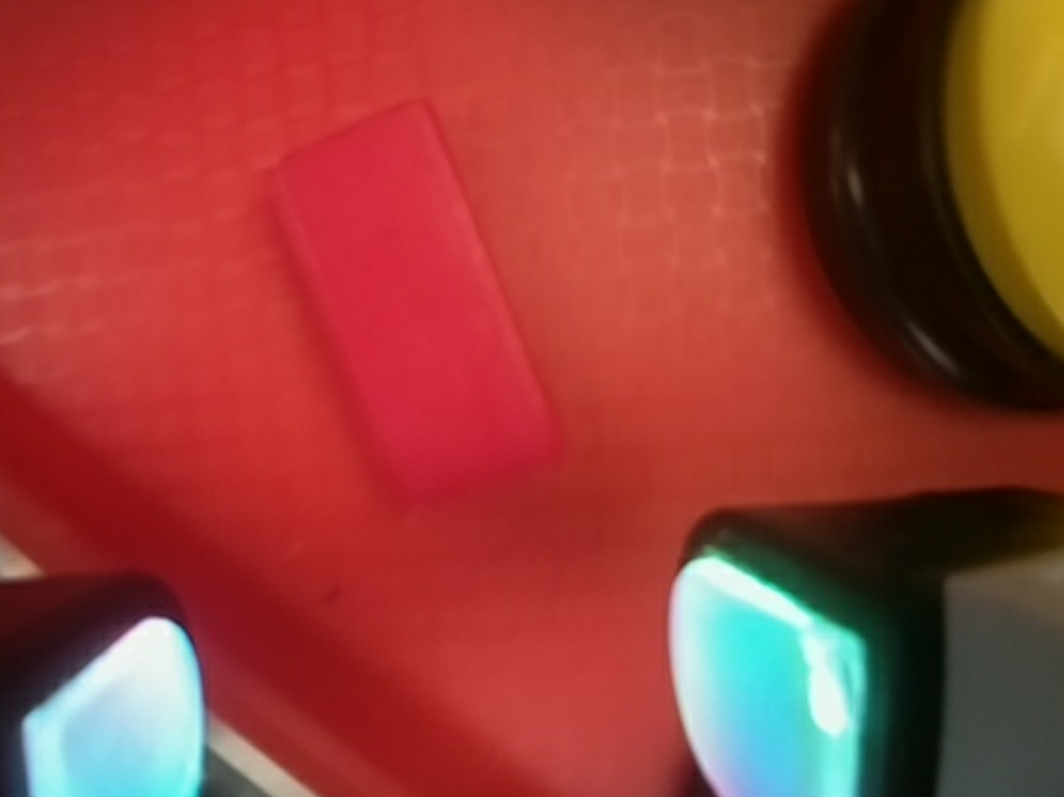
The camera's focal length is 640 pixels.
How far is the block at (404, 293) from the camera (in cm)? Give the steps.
Physical size ≈ 6.0 cm
Opposite edges: (340, 131), (481, 489)
Size in the image = √((481 - 340)² + (489 - 131)²) = 385 px
Distance = focal length · physical size / size in the image = 640 · 6.0 / 385 = 10.0 cm
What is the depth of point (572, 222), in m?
0.111
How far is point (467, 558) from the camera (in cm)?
11.6
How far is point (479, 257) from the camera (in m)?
0.099
